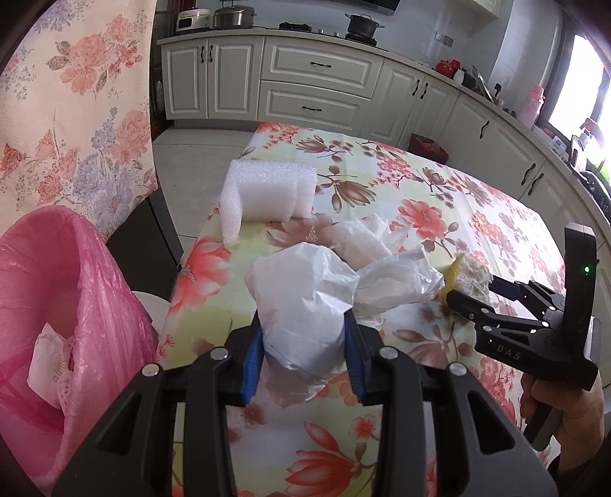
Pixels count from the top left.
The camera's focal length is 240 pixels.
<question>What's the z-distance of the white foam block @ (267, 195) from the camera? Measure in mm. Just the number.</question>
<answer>204</answer>
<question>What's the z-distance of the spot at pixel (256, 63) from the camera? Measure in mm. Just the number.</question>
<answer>1111</answer>
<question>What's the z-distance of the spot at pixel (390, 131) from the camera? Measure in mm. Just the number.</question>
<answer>1425</answer>
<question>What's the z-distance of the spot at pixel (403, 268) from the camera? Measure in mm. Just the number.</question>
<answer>118</answer>
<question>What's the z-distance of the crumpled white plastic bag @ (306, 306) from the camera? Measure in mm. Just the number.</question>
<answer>92</answer>
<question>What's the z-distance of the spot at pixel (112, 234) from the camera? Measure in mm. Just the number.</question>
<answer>392</answer>
